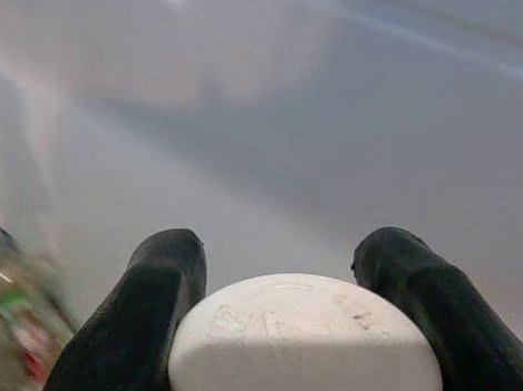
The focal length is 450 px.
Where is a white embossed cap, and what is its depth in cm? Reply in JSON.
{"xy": [307, 383], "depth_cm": 5.9}
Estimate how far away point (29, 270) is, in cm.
41.3
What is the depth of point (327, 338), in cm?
6.5
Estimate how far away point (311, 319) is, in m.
0.068
